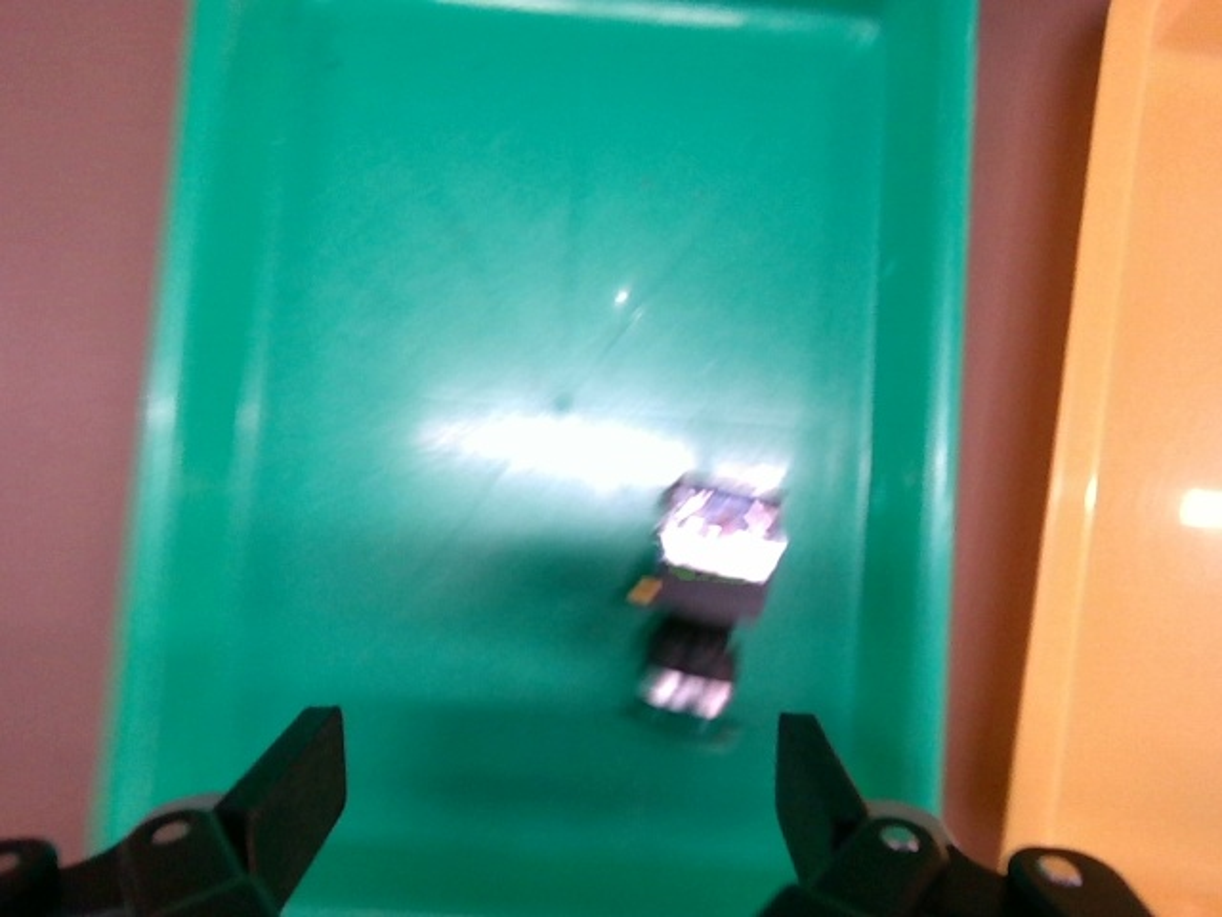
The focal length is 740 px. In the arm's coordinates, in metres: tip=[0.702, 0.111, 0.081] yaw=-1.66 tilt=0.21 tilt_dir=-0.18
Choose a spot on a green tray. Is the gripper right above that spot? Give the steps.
Green tray: at (516, 262)
Where the gripper would land: (576, 664)
Offset right in the image ≈ -0.020 m
Offset up in the image ≈ 0.136 m
Image right, in the arm's axes = (cos(yaw), sin(yaw)) = (cos(-1.66), sin(-1.66)) = (-0.089, -0.996)
Image up, in the arm's axes = (-sin(yaw), cos(yaw)) = (0.996, -0.089)
Move = offset right · image right + offset up · image up = -0.020 · (-0.089, -0.996) + 0.136 · (0.996, -0.089) = (0.137, 0.008) m
Goal = tip + move = (0.702, 0.111) + (0.137, 0.008) = (0.839, 0.119) m
Distance to move = √(0.137² + 0.008²) = 0.137 m
Lined up (within 0.02 m)? 0.137 ≥ 0.02, so no
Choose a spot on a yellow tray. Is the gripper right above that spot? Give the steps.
Yellow tray: at (1117, 759)
Where the gripper would land: (576, 664)
Offset right in the image ≈ 0.182 m
Offset up in the image ≈ -0.035 m
Image right, in the arm's axes = (cos(yaw), sin(yaw)) = (cos(-1.66), sin(-1.66)) = (-0.089, -0.996)
Image up, in the arm's axes = (-sin(yaw), cos(yaw)) = (0.996, -0.089)
Move = offset right · image right + offset up · image up = 0.182 · (-0.089, -0.996) + (-0.035) · (0.996, -0.089) = (-0.051, -0.178) m
Goal = tip + move = (0.702, 0.111) + (-0.051, -0.178) = (0.651, -0.067) m
Distance to move = √((-0.051)² + (-0.178)²) = 0.185 m
Lined up (within 0.02 m)? 0.185 ≥ 0.02, so no
